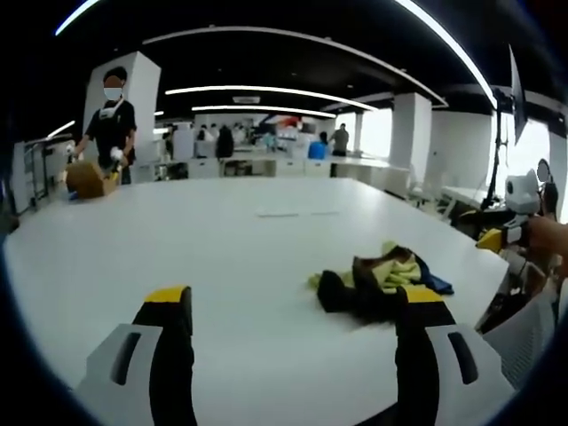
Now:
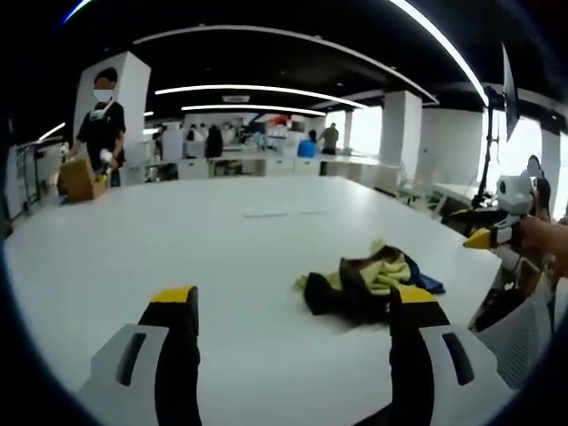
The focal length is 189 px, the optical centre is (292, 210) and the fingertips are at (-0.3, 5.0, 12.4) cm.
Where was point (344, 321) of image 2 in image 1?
[355, 319]
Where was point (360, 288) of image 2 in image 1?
[372, 286]
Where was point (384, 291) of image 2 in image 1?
[393, 290]
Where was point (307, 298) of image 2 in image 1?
[320, 296]
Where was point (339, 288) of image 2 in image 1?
[352, 287]
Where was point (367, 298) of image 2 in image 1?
[379, 297]
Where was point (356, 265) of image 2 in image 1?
[368, 264]
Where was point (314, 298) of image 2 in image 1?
[327, 296]
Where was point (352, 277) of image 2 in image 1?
[365, 276]
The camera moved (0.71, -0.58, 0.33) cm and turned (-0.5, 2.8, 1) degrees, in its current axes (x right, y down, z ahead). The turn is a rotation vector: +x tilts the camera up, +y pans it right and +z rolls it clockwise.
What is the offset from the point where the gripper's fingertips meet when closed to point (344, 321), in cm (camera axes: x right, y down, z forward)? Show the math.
Same point in image 1: (355, 319)
Lens distortion: too large to triangulate
Estimated depth: about 23.8 cm
Right of the camera: about 7.8 cm
Down from the camera: about 16.6 cm
Offset = (right, down, depth) - fingertips = (7.8, 16.6, 23.8) - (-0.3, 5.0, 12.4) = (8.1, 11.6, 11.4) cm
Between the fingers? no
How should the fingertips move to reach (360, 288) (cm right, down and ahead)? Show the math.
Same point in image 1: (372, 286)
Lens distortion: too large to triangulate
Estimated depth: about 24.9 cm
Right of the camera: about 10.0 cm
Down from the camera: about 11.6 cm
Offset = (right, down, depth) - fingertips = (10.0, 11.6, 24.9) - (-0.3, 5.0, 12.4) = (10.3, 6.6, 12.5) cm
Between the fingers? no
